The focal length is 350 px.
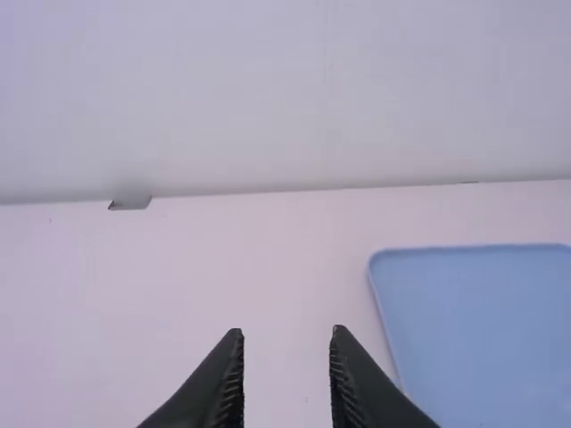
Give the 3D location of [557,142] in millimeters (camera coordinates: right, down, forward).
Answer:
(442, -124, 566)

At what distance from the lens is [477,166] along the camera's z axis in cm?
58.6

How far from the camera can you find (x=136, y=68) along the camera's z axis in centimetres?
48.4

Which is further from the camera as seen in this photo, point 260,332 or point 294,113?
point 294,113

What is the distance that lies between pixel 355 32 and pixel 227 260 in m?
0.347

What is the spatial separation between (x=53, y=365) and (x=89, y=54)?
394 millimetres

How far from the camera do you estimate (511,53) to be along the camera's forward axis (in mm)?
488

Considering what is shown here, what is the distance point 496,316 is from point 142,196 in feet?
1.779

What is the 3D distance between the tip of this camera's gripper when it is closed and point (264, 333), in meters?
0.274

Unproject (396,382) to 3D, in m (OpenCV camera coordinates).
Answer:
(0.098, 0.146, 0.308)

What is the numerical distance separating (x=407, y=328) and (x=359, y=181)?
301mm

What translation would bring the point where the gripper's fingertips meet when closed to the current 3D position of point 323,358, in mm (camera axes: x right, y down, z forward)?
(34, 98, 235)

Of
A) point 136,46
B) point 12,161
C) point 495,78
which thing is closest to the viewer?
point 136,46

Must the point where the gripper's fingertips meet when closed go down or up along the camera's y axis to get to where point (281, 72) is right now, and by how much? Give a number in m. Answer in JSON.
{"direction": "up", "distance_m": 0.241}

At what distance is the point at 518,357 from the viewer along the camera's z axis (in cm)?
32.0

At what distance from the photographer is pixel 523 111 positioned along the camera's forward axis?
1.756 feet

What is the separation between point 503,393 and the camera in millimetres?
294

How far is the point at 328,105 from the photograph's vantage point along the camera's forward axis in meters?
0.521

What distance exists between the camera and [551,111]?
1.760 feet

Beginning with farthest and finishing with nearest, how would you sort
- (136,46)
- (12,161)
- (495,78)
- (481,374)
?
1. (12,161)
2. (495,78)
3. (136,46)
4. (481,374)

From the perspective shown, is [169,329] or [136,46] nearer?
[169,329]

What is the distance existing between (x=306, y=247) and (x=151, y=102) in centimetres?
31.1

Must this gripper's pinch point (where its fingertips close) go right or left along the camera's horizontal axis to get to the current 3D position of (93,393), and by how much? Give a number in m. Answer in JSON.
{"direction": "left", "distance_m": 0.173}

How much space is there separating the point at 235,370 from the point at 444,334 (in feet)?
1.064

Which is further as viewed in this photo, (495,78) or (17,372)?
(495,78)

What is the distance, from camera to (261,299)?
392mm

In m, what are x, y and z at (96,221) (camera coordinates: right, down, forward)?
(-0.287, 0.005, 0.525)
